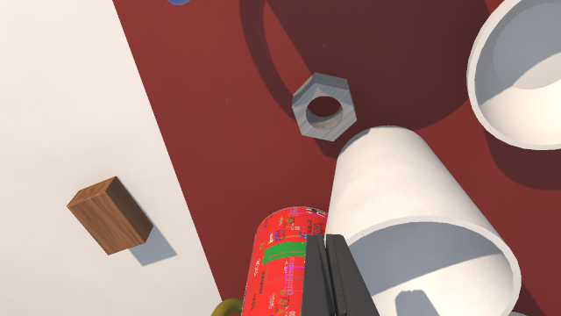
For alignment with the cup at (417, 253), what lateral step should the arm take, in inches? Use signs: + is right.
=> +2.5
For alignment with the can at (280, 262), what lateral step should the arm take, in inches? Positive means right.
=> -0.5
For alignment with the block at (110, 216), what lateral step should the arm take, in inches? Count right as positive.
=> -4.9
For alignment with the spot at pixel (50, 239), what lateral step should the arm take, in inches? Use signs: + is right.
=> -7.4
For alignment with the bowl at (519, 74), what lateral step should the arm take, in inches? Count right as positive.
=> +4.6
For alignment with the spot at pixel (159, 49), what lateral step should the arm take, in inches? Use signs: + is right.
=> -3.2
